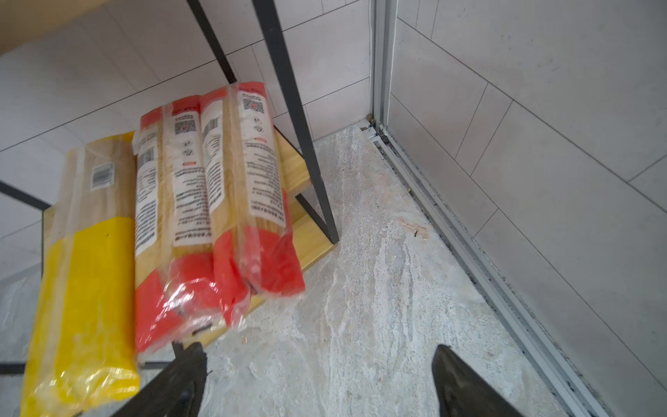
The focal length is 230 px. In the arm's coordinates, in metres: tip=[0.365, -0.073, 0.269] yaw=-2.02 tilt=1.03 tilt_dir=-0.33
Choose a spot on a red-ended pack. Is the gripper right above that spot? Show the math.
Red-ended pack: at (269, 267)
Where the gripper would land: (360, 370)
Error right in the picture ≈ -0.045 m
Error up in the picture ≈ 0.053 m
Picture right, in the arm's axes = (cos(yaw), sin(yaw)) = (cos(-2.02), sin(-2.02)) = (-0.434, -0.901)
Picture up, in the arm's axes = (-sin(yaw), cos(yaw)) = (0.901, -0.434)
Move = error right · picture right + error up · picture up = -0.045 · (-0.434, -0.901) + 0.053 · (0.901, -0.434) = (0.067, 0.018) m
New position = tip + move = (0.365, -0.073) + (0.067, 0.018) = (0.432, -0.055) m
Distance to move = √(0.067² + 0.018²) = 0.069 m
Lined up (within 0.02 m)? 0.069 ≥ 0.02, so no
